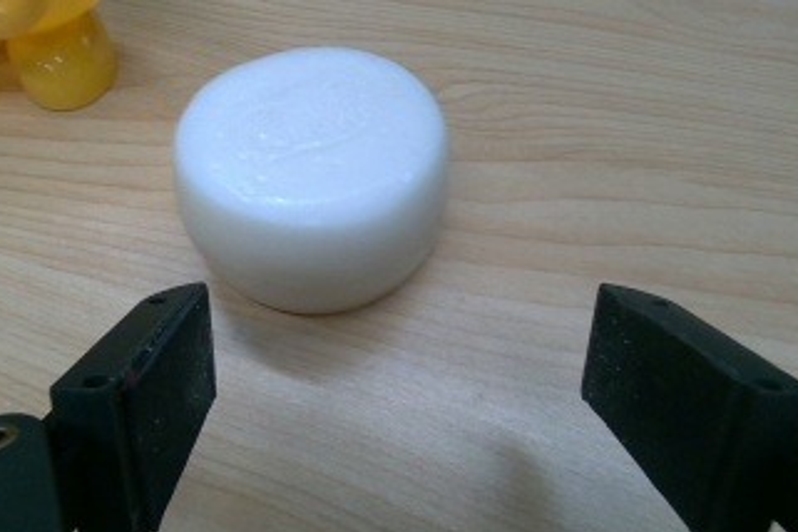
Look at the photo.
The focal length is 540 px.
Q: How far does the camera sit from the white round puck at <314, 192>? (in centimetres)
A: Estimated at 11.2 centimetres.
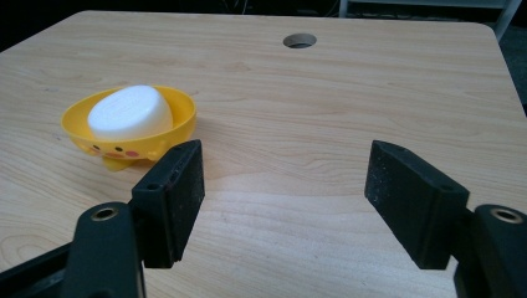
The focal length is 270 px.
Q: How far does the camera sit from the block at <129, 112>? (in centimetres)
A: Estimated at 22.0 centimetres.
